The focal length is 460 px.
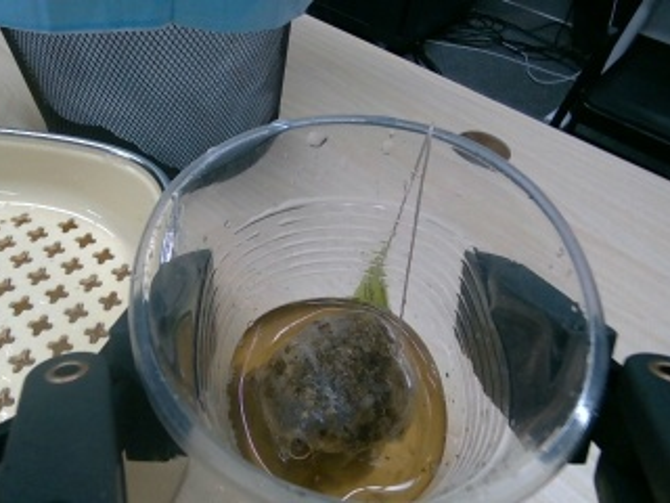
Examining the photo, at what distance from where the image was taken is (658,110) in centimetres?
94.7

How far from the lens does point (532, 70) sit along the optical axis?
6.360 feet

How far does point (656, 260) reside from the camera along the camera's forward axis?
0.357 m

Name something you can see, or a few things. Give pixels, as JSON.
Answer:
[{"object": "tea bag", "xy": [329, 382]}, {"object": "clear plastic cup", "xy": [367, 315]}]

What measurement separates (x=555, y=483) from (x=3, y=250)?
0.275 metres

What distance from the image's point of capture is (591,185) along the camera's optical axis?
1.342ft

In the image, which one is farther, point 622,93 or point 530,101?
point 530,101

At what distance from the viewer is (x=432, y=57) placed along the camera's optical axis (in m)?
1.897

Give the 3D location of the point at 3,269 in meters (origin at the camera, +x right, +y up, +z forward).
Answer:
(-0.117, -0.006, 0.151)

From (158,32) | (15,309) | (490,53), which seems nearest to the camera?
(15,309)

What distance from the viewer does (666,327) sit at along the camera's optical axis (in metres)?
0.317

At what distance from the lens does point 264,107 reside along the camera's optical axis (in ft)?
1.151

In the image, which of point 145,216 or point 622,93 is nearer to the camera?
point 145,216

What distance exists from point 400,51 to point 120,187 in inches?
70.89

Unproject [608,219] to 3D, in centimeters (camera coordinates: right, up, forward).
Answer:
(21.8, 2.6, 38.3)

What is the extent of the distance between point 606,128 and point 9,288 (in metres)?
1.099

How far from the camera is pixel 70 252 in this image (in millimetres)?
160

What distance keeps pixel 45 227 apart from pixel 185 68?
15.1 centimetres
